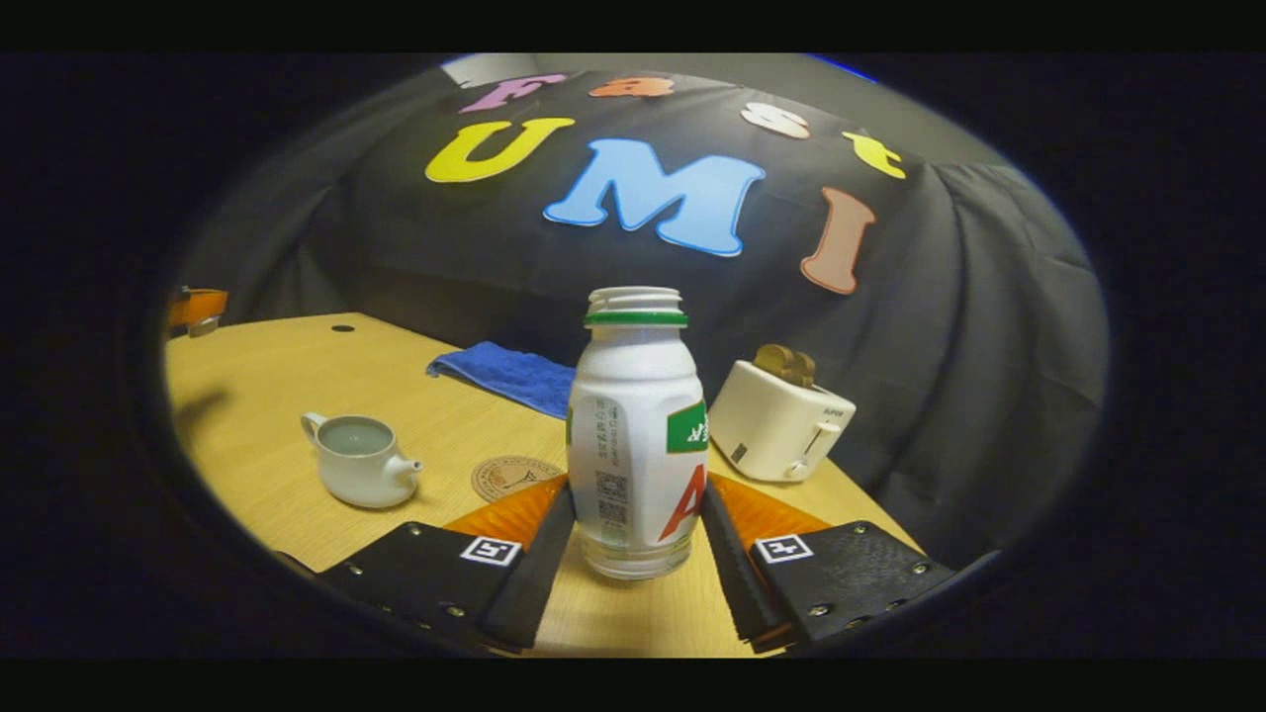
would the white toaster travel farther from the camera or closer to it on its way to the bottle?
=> closer
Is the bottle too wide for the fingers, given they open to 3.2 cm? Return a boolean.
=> true
